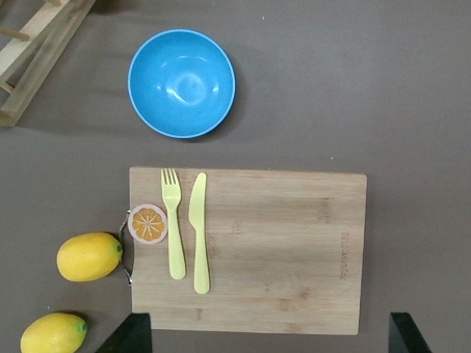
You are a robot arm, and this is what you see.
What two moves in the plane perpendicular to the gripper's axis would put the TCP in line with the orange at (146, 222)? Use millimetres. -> Left by 201 mm, then down by 47 mm
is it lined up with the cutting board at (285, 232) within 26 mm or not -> No
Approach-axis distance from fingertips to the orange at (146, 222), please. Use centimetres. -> 39.5 cm
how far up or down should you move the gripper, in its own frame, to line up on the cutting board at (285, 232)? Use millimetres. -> Down by 61 mm
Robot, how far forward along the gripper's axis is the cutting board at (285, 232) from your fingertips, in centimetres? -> 40.0 cm
